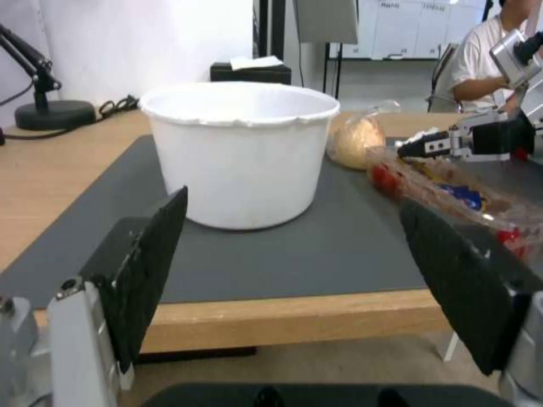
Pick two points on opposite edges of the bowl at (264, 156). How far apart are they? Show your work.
True size ≈ 17.9 cm
Edge pixels: (158, 156), (323, 156)
Size in pixels = 323 - 158 = 165 px
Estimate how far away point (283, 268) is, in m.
0.25
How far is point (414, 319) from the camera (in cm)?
22.3
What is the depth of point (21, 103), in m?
0.73
